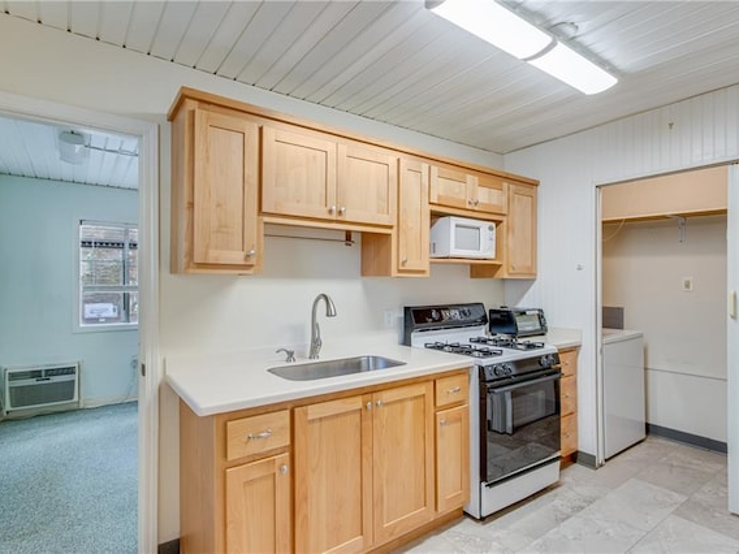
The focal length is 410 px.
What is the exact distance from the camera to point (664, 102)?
265 centimetres

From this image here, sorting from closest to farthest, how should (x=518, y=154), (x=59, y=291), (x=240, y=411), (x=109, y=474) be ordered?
(x=240, y=411) → (x=109, y=474) → (x=518, y=154) → (x=59, y=291)

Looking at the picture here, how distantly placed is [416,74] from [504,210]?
1.30 metres

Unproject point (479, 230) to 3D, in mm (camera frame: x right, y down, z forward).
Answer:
(776, -327, 2961)

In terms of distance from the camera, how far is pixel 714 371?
11.1 ft

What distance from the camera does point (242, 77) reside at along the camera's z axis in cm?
224

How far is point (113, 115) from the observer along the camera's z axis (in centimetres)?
191

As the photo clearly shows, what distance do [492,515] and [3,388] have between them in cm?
451

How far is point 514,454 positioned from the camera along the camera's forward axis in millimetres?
2415

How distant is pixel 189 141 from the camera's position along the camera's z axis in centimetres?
181

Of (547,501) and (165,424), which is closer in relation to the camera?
(165,424)

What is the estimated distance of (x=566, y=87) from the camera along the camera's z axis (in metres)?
2.42

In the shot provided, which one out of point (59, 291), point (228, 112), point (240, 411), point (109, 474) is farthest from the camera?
point (59, 291)

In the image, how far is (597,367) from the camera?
3057 millimetres

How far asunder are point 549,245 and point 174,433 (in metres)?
2.93

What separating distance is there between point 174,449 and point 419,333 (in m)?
1.62

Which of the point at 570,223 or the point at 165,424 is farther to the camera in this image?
the point at 570,223

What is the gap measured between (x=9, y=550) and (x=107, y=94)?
91.0 inches

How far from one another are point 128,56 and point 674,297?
14.0 feet

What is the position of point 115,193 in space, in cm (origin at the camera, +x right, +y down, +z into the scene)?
(-291, -96, 464)

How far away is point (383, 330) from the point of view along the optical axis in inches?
111

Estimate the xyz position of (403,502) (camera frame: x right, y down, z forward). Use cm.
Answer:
(17, 112, 205)

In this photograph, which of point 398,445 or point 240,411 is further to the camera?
point 398,445
